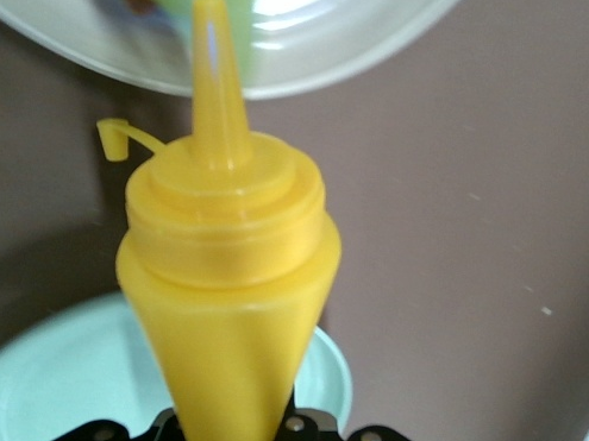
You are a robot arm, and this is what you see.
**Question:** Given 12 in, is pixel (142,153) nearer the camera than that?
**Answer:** Yes.

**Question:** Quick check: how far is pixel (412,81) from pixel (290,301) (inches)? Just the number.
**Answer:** 5

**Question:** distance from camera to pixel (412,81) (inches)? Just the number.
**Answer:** 8

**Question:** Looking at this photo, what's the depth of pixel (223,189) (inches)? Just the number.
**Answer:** 4

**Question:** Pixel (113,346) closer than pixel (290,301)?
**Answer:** No.

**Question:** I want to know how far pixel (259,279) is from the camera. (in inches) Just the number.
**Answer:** 4

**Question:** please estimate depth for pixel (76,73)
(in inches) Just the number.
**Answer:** 6

